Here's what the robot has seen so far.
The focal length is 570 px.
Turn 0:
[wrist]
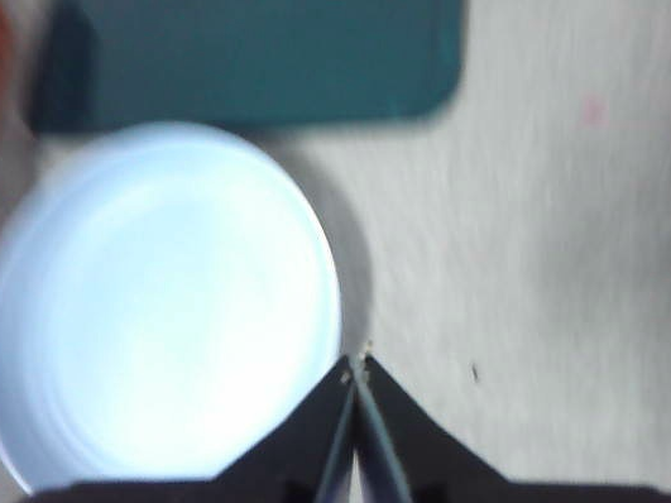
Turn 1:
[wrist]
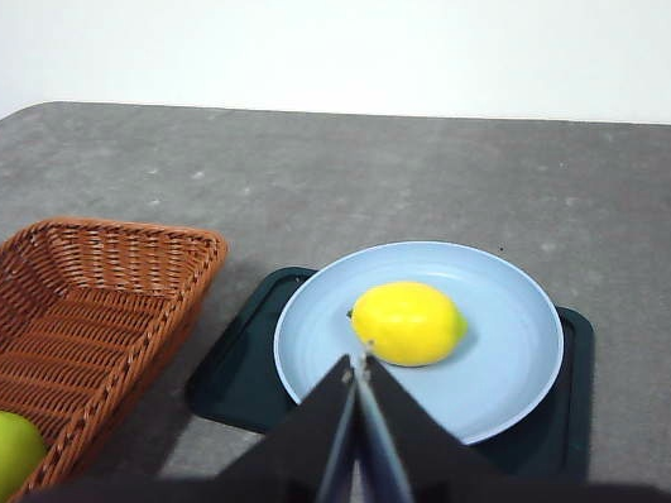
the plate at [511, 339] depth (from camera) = 39.8 cm
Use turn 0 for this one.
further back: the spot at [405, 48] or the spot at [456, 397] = the spot at [405, 48]
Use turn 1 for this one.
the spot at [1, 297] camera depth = 46.0 cm
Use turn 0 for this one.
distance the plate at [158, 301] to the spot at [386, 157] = 14.4 cm
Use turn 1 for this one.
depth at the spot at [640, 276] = 45.4 cm
